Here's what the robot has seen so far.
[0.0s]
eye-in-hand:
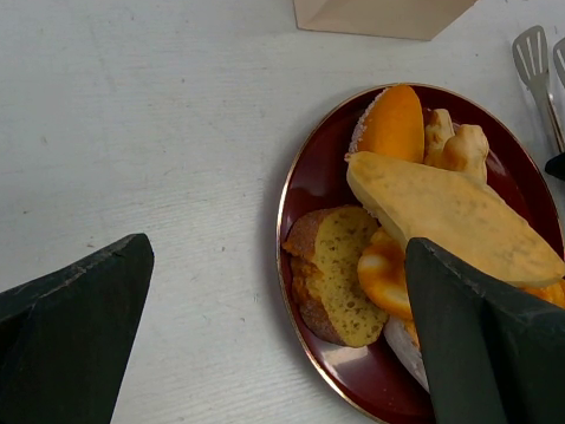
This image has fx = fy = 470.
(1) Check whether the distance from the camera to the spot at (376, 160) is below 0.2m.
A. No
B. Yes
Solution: A
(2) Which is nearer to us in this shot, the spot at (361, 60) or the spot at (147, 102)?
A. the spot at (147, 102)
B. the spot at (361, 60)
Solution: A
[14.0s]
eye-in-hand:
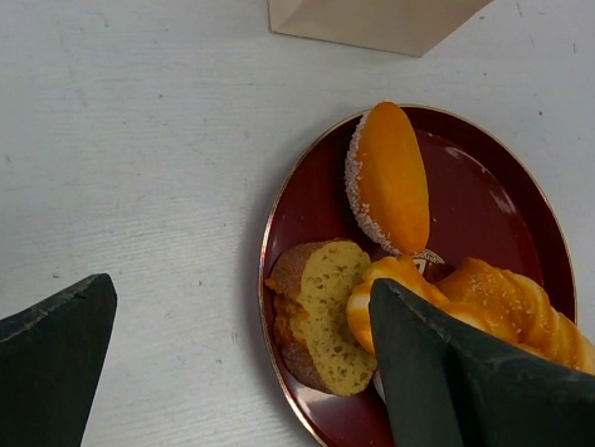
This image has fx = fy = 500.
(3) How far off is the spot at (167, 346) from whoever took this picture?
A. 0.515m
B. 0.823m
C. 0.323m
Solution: C
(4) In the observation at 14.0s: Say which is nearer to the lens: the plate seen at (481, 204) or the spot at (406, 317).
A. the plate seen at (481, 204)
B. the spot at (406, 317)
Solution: B
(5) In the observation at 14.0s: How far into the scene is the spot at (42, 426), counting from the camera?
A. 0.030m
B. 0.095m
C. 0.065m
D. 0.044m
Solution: B
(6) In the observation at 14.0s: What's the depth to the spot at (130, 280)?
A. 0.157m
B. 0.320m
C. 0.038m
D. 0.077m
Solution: B
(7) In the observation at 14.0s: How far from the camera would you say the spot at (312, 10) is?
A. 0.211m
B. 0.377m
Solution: B
